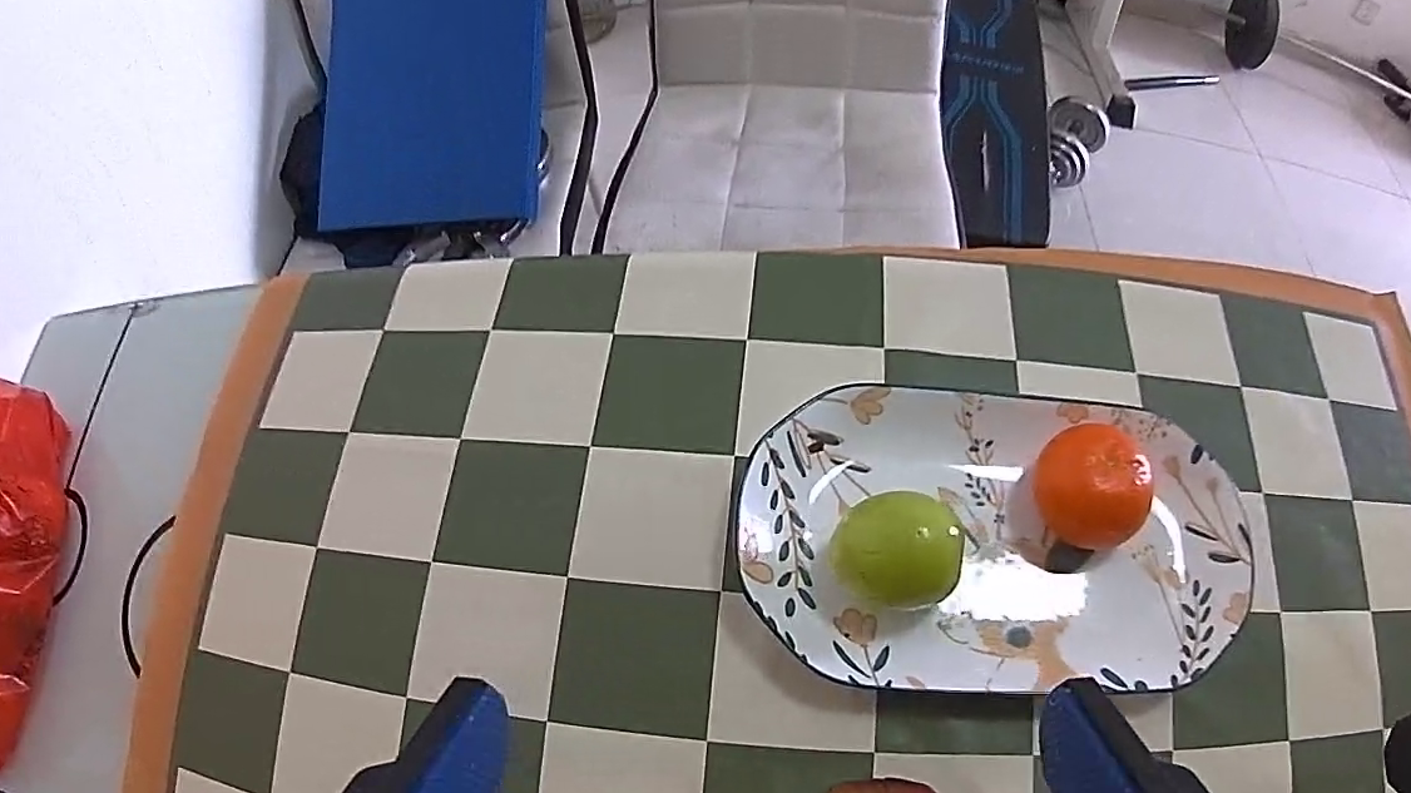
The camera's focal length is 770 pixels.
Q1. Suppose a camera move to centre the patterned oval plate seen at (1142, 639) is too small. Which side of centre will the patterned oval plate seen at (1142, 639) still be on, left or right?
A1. Right.

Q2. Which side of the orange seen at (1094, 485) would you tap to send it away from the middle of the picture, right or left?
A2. Left.

